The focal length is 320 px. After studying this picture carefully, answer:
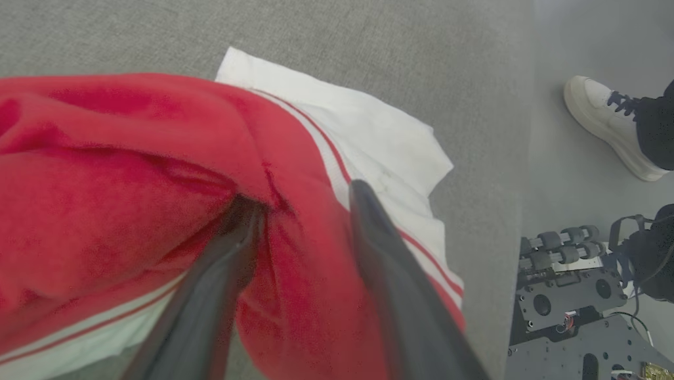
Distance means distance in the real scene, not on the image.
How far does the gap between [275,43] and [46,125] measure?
13.5 centimetres

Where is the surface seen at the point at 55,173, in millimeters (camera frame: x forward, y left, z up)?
(79, 76, 4)

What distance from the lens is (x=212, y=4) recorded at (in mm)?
185

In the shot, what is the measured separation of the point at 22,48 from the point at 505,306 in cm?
30.2

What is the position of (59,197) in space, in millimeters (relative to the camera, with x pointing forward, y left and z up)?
(78, 73, -2)

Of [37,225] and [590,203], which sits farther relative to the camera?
[590,203]

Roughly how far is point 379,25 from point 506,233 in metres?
0.161

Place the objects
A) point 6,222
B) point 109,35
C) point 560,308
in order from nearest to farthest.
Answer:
point 6,222 → point 109,35 → point 560,308

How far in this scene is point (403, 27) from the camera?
22.3 cm

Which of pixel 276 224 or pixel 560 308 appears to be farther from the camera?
pixel 560 308

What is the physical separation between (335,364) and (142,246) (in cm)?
6.4

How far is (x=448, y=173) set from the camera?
194mm

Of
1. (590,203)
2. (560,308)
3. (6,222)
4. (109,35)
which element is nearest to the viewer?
(6,222)

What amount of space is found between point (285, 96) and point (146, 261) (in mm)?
110

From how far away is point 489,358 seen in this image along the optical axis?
181mm

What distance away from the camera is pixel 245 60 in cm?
17.4

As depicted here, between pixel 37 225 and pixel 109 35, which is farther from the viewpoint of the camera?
pixel 109 35

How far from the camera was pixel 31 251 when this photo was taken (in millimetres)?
75

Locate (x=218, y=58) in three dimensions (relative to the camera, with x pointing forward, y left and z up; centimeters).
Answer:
(17.3, 6.8, 7.5)

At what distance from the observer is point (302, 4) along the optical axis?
20.4cm

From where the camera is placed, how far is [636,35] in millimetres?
812

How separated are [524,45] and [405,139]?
154 millimetres

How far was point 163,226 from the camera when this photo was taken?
0.291 ft
